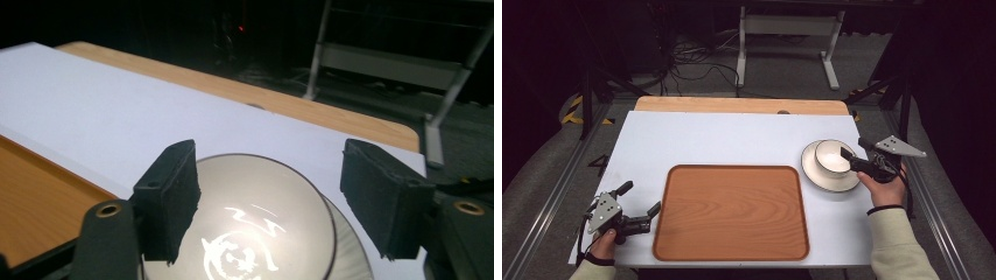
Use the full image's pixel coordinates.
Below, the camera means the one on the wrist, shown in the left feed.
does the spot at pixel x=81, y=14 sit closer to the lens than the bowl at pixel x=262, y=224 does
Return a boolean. false
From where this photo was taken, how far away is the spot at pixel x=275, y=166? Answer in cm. 19.1
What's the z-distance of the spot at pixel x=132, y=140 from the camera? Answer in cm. 31.7
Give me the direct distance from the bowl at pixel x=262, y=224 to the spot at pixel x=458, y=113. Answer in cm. 212.4
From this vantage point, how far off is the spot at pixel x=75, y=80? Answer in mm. 448
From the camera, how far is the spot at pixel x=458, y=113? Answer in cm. 173.3
